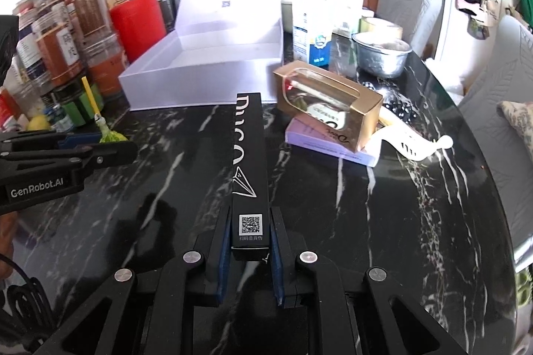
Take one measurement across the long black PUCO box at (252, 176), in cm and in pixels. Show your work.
Actual size: about 1.8 cm
Endpoints: (234, 177), (267, 176)
Size in pixels = sqrt((267 - 234)^2 + (177 - 176)^2) = 33 px
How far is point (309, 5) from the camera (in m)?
0.258
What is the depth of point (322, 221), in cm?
16.2
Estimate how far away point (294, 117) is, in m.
0.223
